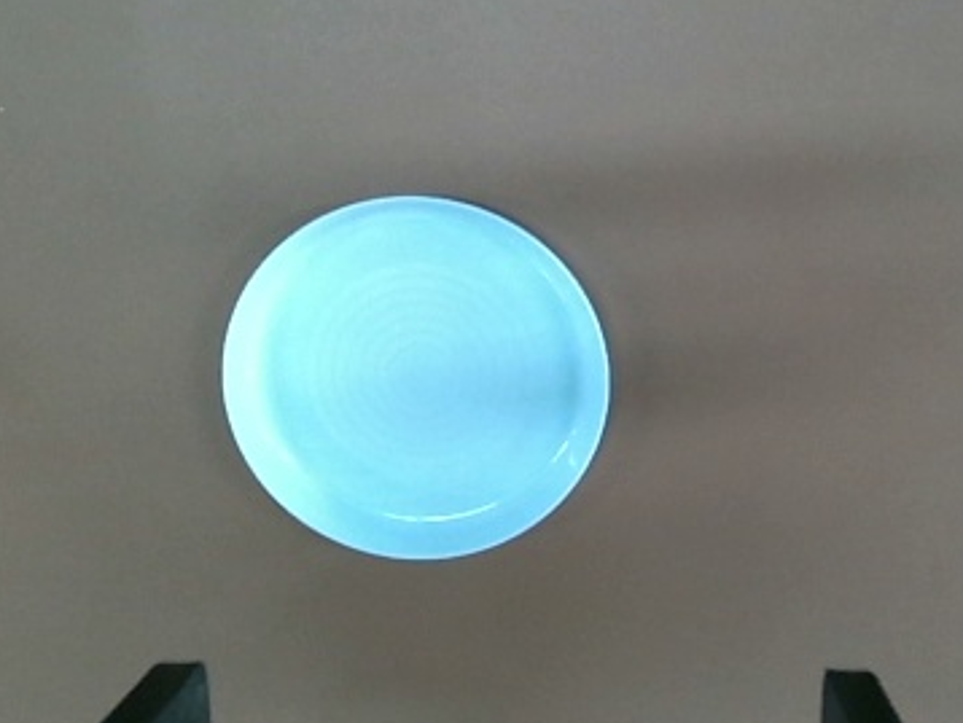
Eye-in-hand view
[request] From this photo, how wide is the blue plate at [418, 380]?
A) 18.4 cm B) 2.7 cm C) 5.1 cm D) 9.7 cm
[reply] A
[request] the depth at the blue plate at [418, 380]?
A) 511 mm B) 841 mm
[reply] A
